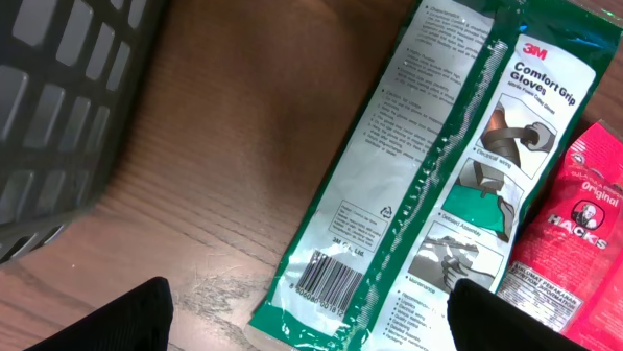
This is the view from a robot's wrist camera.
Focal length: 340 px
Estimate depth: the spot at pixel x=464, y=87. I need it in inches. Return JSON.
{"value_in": 8.8}
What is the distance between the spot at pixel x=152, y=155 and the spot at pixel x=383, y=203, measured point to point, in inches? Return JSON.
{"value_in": 6.2}
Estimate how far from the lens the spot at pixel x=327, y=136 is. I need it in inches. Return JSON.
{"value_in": 9.3}
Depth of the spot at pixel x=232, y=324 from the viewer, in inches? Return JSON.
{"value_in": 9.1}
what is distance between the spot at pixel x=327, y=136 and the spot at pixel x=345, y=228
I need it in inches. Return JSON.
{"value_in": 2.5}
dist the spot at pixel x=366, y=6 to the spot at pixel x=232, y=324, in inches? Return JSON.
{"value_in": 9.4}
